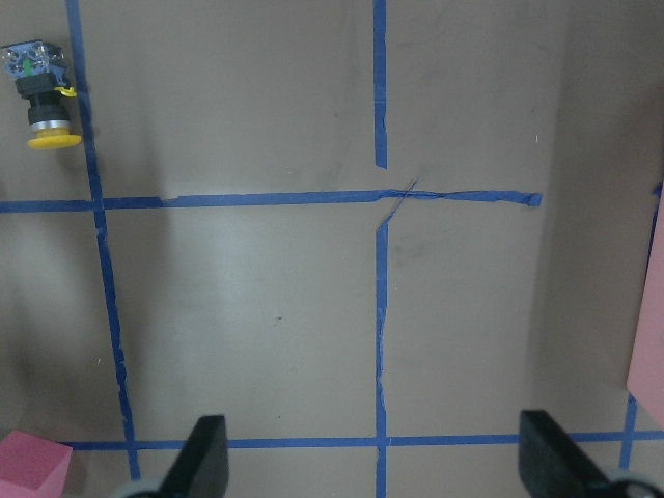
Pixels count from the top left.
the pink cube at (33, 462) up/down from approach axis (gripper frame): 16 centimeters down.
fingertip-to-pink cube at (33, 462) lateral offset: 28 centimeters left.
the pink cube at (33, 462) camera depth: 43 centimeters.
